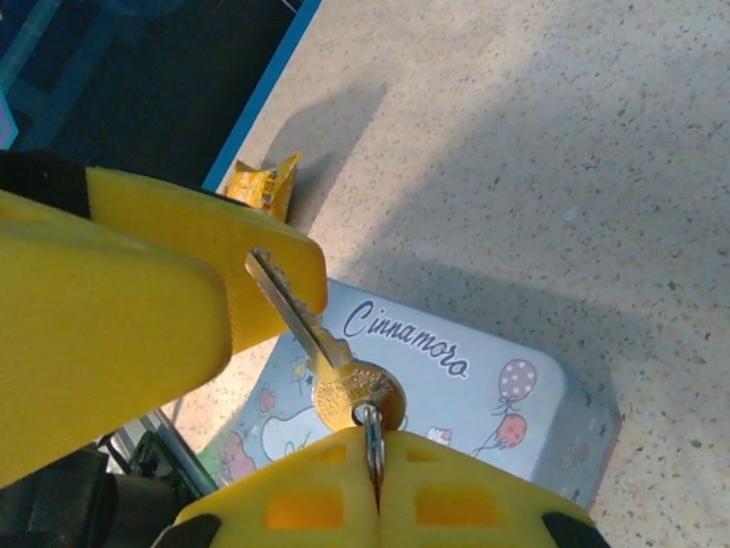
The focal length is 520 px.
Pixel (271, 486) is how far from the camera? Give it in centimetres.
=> About 7.2 centimetres from the camera.
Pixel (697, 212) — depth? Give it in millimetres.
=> The camera is 256 millimetres from pixel (697, 212).
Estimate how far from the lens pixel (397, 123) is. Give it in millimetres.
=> I'd estimate 449 millimetres.
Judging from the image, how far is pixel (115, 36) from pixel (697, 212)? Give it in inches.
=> I'd say 24.5 inches.
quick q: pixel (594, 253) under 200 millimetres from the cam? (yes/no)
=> No
